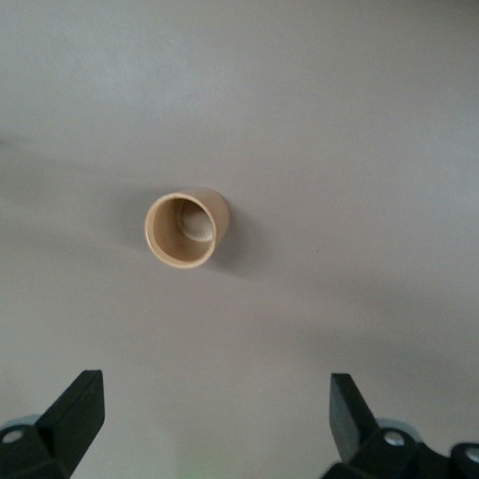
The gripper needs to line up with the tan-orange cylindrical cup located at (186, 230); what side-to-side move does that take (centimetres)? Answer: About 6.7 cm left.
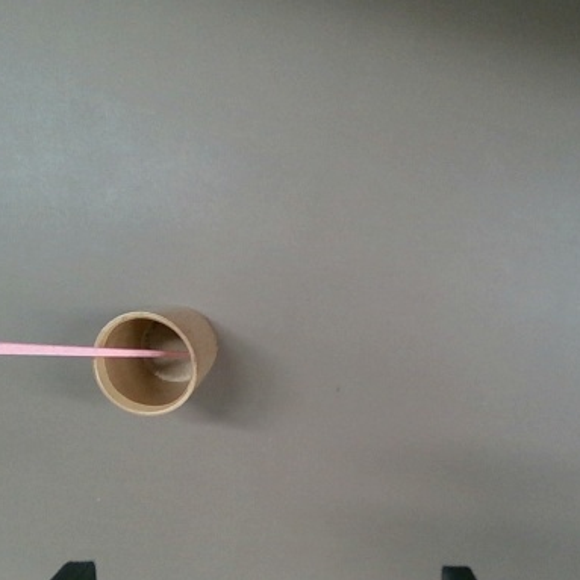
The gripper needs to line up with the chopstick located at (70, 350); what side-to-side move does that take (centimetres)? Answer: About 16.0 cm left.
